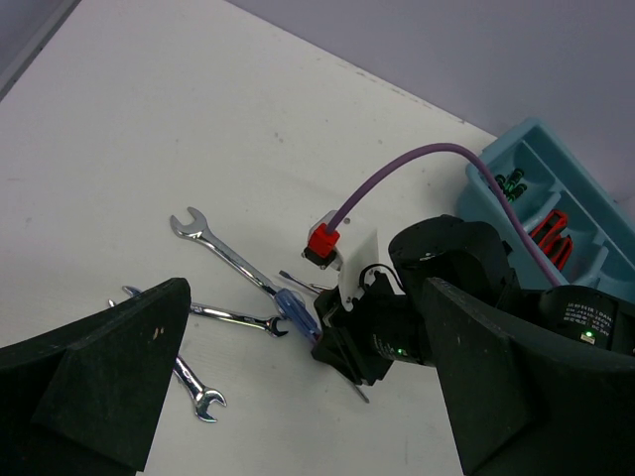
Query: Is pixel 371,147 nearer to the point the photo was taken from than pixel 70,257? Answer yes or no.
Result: No.
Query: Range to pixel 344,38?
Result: Somewhere near 25.9in.
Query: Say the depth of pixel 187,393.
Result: It's 14.4in away.
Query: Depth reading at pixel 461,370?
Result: It's 4.3in away.
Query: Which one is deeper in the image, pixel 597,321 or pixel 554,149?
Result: Pixel 554,149 is more distant.
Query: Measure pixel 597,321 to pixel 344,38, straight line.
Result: Somewhere around 23.5in.
